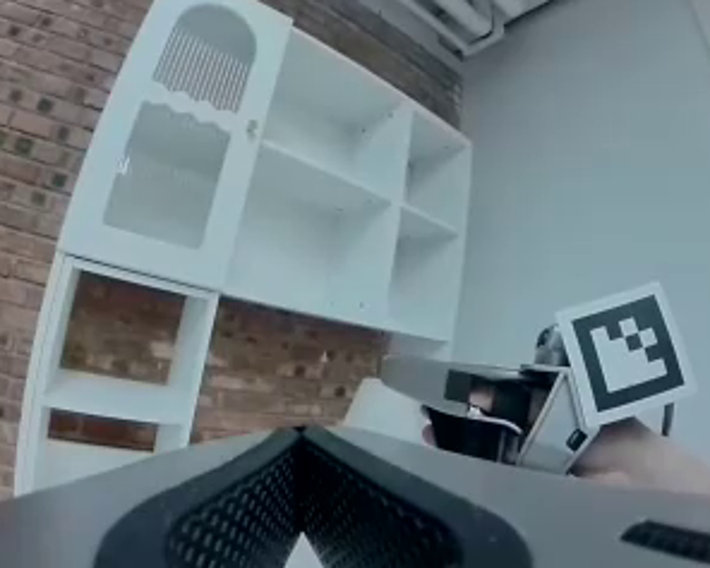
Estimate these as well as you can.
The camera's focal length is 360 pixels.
1. I want to know how far the surface at (545, 221) is from the camera. Answer in inches.
50.3 in.
2. Estimate depth: the surface at (44, 257). Answer in inches.
26.3 in.
3. What's farther from the viewpoint: the surface at (255, 212) or the surface at (181, 365)?
The surface at (255, 212).
4. From where this photo was taken, how far away is the surface at (485, 8)? Answer in inches.
51.6 in.
5. Estimate, in the real 3D scene, the distance from the surface at (485, 8) to the surface at (255, 212). Answer in inches.
53.6 in.
6. Please compute the straight-line distance between the surface at (70, 13) and the surface at (545, 221). Answer in inches.
66.2 in.
7. Answer this for the image: the surface at (363, 545) closer to the camera than the surface at (70, 13)? True or false?
True.
8. How much distance lies between the surface at (44, 257) and the surface at (181, 365), point to point? Answer in inches.
17.2 in.
